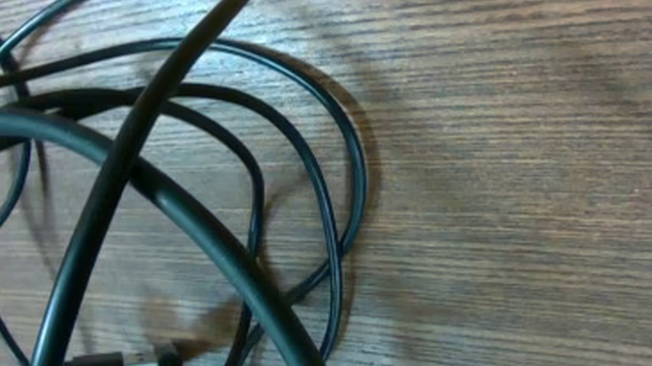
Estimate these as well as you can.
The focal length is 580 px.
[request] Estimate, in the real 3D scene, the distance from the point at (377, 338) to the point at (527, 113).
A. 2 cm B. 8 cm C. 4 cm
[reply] B. 8 cm
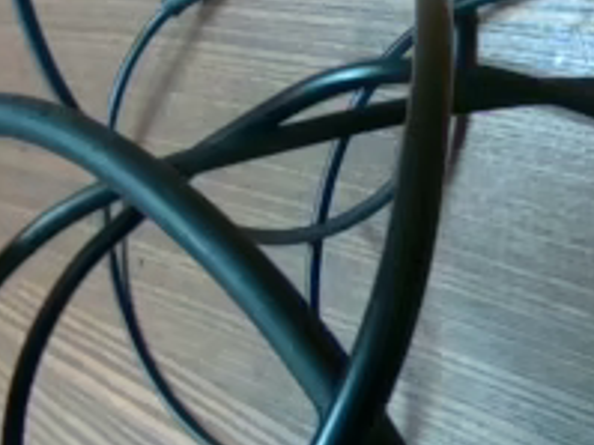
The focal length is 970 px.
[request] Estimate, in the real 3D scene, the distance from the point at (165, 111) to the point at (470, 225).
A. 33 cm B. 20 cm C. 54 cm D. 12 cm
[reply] D. 12 cm
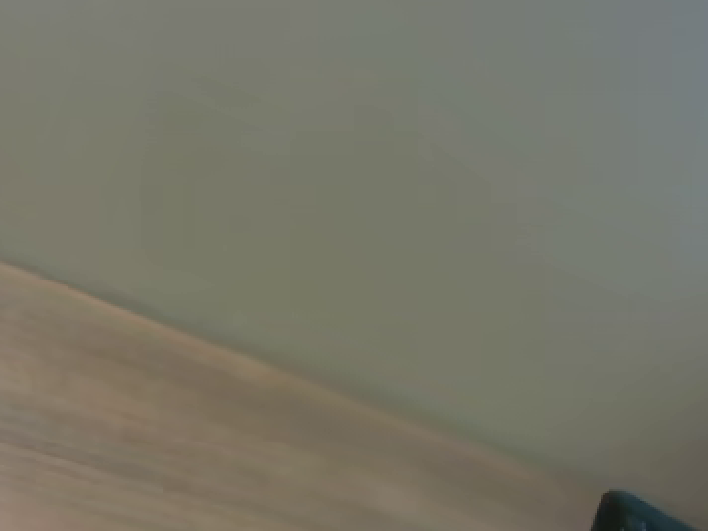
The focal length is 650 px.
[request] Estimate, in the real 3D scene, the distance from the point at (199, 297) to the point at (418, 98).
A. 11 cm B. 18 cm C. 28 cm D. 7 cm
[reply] C. 28 cm
